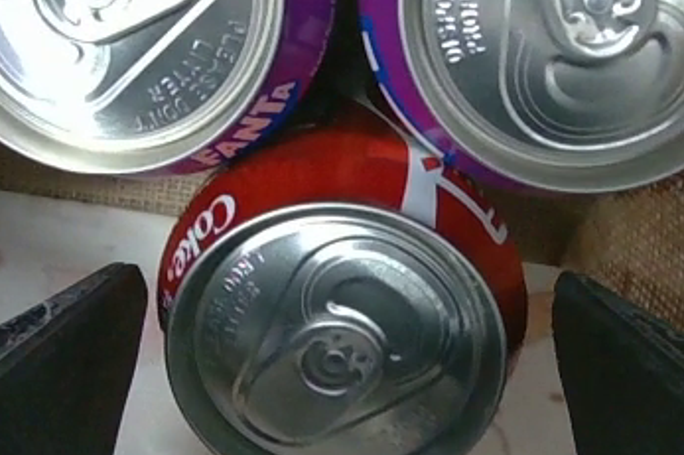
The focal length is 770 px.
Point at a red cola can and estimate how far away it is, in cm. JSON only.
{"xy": [342, 288], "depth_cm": 11.6}
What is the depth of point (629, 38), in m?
0.10
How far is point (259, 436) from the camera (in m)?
0.12
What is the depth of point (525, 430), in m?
0.17
